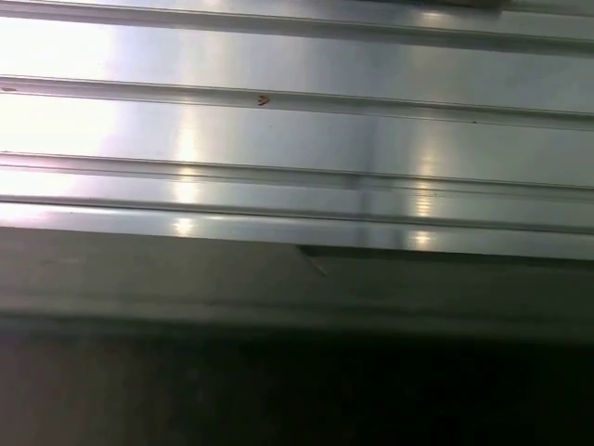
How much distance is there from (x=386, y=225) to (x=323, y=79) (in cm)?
8.8

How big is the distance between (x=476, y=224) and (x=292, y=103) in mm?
126

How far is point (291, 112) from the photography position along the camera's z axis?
0.650 ft

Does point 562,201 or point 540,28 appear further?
point 562,201

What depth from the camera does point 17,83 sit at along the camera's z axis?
0.19 metres

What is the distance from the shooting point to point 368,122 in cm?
20.0

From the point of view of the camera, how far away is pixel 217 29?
0.19m

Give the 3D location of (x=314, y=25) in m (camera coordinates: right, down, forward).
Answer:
(0.010, -0.106, 0.193)

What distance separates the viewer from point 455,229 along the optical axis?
0.698ft

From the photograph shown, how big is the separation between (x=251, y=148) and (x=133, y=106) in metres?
0.07

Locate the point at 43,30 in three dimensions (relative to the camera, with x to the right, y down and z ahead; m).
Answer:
(-0.130, -0.102, 0.189)

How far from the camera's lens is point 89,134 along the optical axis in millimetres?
196

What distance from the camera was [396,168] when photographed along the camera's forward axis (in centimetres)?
20.5

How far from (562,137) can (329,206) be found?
0.14m

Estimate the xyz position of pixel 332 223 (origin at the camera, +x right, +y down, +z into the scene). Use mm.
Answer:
(22, -2, 213)

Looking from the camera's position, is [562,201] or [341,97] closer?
[341,97]

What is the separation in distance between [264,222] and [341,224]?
0.04 metres

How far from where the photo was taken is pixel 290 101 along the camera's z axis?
0.20m

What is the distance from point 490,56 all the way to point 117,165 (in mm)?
210

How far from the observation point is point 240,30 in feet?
0.63
